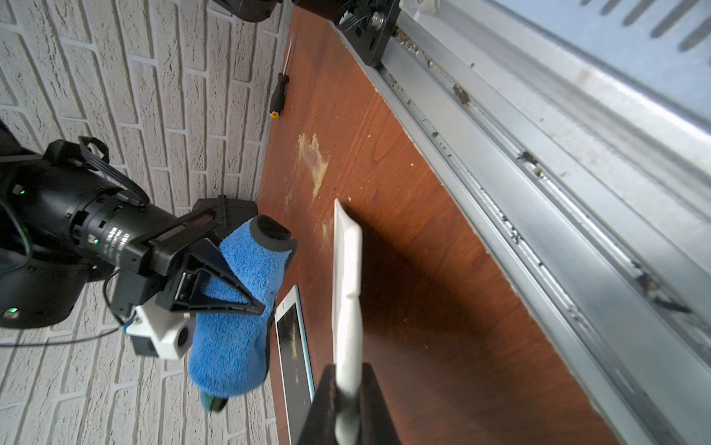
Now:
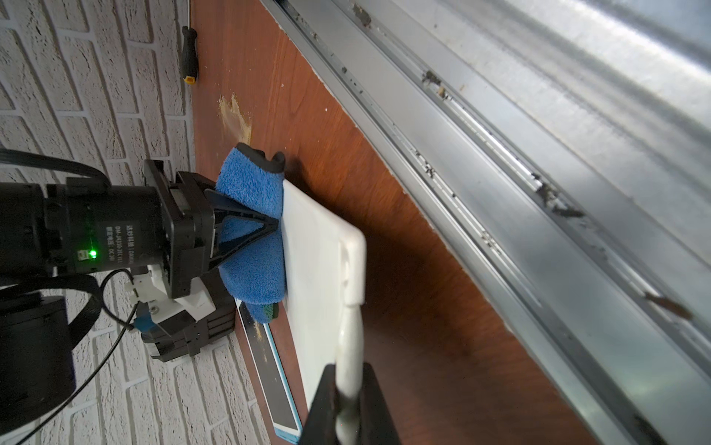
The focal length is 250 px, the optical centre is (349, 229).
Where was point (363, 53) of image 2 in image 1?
[460, 126]
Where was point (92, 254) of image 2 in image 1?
moved
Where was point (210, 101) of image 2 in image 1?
[290, 135]
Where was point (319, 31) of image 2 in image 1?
[414, 99]
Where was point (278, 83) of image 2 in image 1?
[364, 133]
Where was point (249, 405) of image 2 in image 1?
[267, 423]
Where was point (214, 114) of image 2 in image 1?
[290, 145]
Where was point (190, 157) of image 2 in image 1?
[256, 176]
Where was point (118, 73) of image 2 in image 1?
[218, 103]
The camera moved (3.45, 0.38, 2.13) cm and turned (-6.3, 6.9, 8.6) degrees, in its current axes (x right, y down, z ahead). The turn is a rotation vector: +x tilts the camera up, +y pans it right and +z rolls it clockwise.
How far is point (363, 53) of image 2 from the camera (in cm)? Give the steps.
Match in image 1: (460, 126)
Lens distortion: small, but non-square pixels can throw off triangulation
Depth by eye ≈ 14.7 cm
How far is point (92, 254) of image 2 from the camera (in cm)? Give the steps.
Match in image 1: it moved, so can't triangulate
Depth by eye ≈ 16.9 cm
